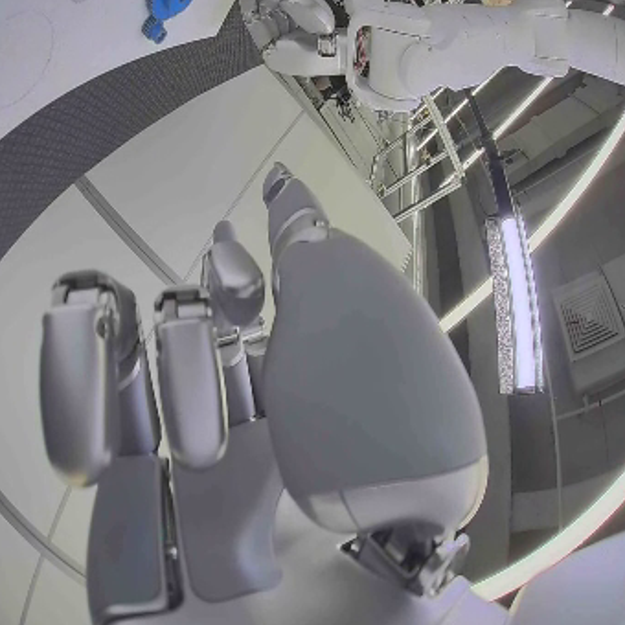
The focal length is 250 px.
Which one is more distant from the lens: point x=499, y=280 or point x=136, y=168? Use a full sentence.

Of point x=499, y=280 and point x=136, y=168, the one with the larger depth is point x=136, y=168.

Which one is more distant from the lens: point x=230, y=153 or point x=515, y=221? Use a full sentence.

Of point x=230, y=153 and point x=515, y=221, the one with the larger depth is point x=230, y=153.

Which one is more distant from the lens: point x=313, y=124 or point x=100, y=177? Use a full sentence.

Of point x=313, y=124 and point x=100, y=177, the one with the larger depth is point x=313, y=124.

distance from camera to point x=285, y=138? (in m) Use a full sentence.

The depth at point x=285, y=138 is 1.120 meters.

